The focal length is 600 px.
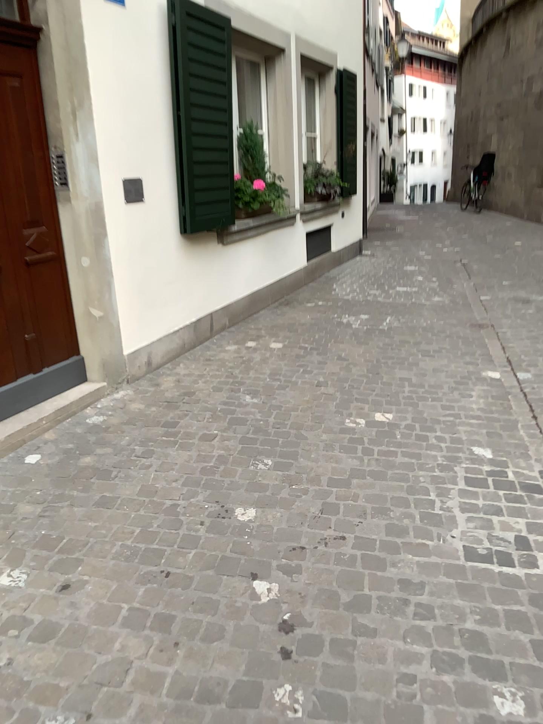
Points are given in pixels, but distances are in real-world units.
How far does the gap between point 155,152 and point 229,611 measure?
2978mm

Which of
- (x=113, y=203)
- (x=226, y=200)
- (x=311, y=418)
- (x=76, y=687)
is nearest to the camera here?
(x=76, y=687)

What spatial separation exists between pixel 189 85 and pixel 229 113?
2.25 ft

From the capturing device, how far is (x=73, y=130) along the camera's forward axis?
132 inches

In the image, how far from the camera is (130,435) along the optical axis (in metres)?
3.20

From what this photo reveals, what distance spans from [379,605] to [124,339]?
7.99ft

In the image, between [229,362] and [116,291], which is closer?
[116,291]

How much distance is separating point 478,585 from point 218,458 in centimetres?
135

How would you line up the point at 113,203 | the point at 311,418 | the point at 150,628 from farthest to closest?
the point at 113,203 > the point at 311,418 > the point at 150,628

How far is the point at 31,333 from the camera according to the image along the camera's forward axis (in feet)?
11.1

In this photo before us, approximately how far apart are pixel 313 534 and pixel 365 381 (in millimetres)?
1710

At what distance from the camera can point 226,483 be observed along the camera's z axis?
2.75 m

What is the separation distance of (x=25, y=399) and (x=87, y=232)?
102 cm

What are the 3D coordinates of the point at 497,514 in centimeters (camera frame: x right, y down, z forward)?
(94, 65, 251)

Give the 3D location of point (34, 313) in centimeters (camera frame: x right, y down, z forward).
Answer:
(-134, -26, 339)

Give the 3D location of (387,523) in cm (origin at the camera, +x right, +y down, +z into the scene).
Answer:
(47, 67, 247)

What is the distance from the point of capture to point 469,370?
4.18m

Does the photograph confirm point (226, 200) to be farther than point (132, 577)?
Yes

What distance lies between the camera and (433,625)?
6.36 feet

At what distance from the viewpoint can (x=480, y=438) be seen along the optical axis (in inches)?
125

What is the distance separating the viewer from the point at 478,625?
6.35 ft

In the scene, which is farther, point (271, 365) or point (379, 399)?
point (271, 365)

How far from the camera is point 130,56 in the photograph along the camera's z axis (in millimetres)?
3648
